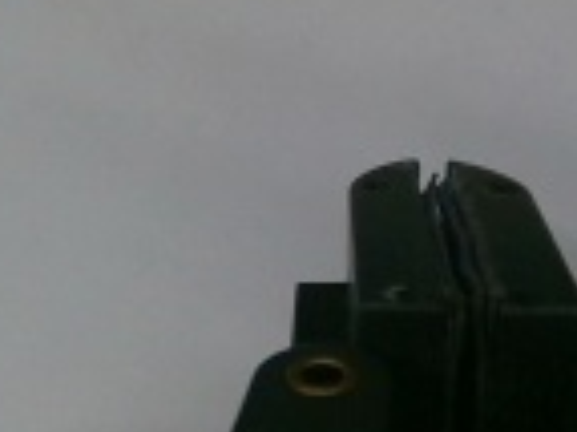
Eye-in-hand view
> Distance of pixel (x=256, y=38) relative to pixel (x=14, y=211)? (in centimeters) Just the number.
6.4
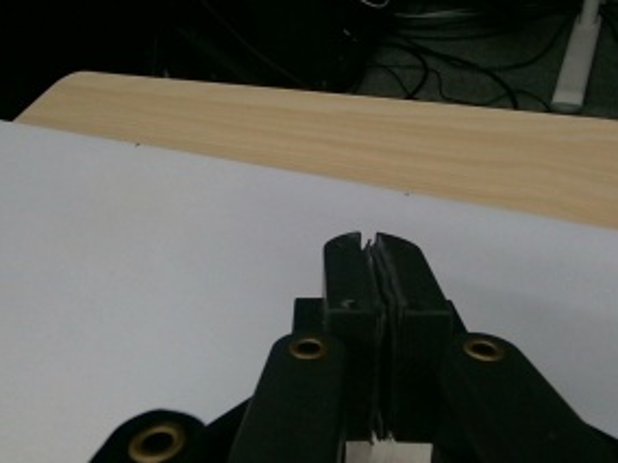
> Distance of pixel (x=246, y=35) relative to pixel (x=260, y=168)? (in centimeters) Just the number.
115.1
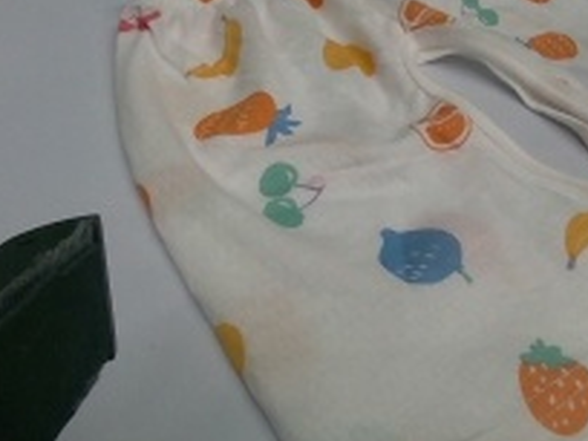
> Distance of pixel (x=255, y=119) relative to pixel (x=572, y=402)? (in centimeters) Just the number.
15.4
